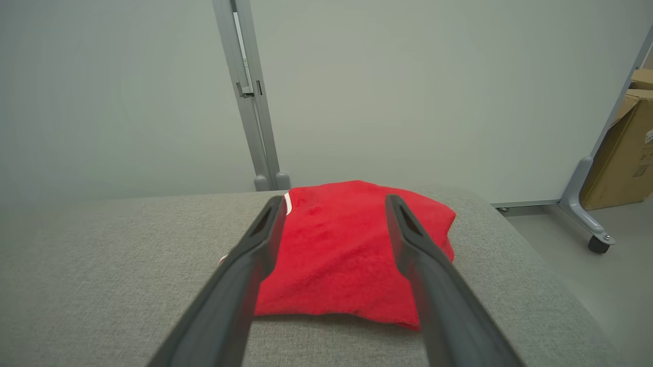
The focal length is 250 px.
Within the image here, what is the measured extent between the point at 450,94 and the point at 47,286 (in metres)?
0.746

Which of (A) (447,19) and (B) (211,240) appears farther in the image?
(A) (447,19)

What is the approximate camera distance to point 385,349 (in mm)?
210

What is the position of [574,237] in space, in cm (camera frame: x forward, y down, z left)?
(80.5, 18.7, -82.7)

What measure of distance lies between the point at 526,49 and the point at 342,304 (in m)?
0.634

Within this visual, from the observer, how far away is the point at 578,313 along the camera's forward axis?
220 millimetres

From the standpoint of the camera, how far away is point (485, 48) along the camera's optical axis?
51.4 centimetres

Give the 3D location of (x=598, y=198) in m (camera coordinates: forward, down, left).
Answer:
(0.885, 0.062, -1.009)

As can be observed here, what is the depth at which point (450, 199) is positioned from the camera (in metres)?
0.384

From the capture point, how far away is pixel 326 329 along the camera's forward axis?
22.4 cm

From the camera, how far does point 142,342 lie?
0.220 meters

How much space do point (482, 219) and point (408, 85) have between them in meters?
0.351

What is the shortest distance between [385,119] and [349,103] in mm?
98

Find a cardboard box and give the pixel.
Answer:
(625, 153)

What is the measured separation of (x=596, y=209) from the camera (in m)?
0.918

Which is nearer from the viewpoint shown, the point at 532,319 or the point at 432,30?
the point at 532,319

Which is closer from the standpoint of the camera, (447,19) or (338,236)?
(338,236)

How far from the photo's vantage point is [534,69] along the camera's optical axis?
1.758 ft
